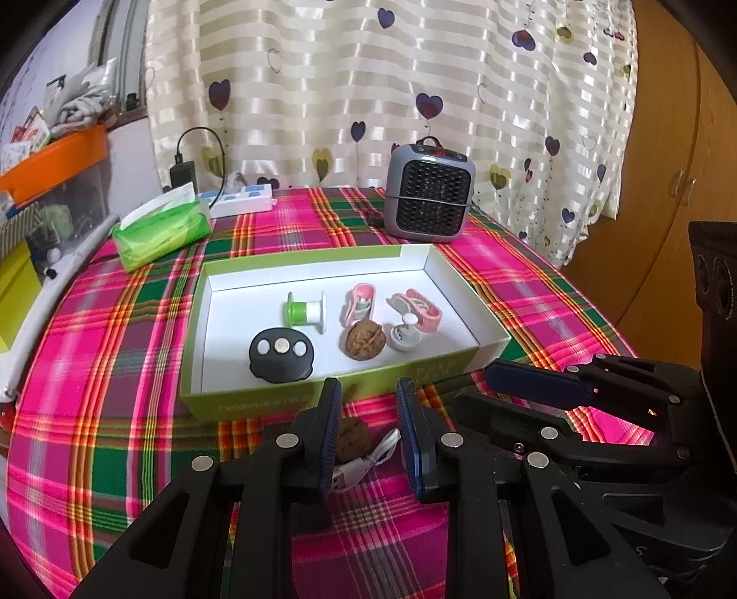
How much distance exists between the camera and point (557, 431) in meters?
0.081

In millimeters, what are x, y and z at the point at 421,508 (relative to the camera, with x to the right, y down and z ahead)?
(32, 117, 139)

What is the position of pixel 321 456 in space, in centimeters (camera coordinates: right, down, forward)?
(-1.4, 4.1, 7.4)

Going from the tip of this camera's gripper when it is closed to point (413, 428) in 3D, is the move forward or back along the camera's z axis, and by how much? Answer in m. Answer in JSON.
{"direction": "back", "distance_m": 0.045}

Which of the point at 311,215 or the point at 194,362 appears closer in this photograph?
the point at 194,362

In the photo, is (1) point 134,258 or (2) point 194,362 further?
(1) point 134,258

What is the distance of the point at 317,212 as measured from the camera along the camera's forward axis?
1.412 ft

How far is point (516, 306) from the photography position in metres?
0.305

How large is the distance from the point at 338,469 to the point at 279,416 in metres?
0.057

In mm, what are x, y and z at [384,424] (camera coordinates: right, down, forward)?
(11, 75, 181)

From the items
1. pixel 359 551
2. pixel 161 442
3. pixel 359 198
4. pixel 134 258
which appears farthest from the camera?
pixel 359 198

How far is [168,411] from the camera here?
0.159 metres

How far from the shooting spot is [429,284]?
30.8 cm

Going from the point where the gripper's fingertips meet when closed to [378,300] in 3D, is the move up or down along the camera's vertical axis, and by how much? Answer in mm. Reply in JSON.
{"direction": "up", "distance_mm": 48}

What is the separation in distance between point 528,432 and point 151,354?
0.878 ft

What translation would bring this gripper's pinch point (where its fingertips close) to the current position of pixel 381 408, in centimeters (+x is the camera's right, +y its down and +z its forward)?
(0.9, 3.2, 6.0)

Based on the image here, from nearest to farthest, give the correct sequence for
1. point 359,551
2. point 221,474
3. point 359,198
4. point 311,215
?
point 221,474
point 359,551
point 311,215
point 359,198

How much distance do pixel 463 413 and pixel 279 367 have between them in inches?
4.93

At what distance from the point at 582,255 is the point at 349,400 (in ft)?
3.433

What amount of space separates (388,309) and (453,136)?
51.8 centimetres

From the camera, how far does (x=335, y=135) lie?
477 mm

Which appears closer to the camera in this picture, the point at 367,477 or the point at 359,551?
the point at 359,551

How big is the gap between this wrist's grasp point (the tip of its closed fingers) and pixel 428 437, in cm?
5.5

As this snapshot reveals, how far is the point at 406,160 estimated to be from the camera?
314 mm

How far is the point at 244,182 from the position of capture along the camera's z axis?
47.2 cm

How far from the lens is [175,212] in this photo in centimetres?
29.6

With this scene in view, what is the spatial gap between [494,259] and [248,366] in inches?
14.02
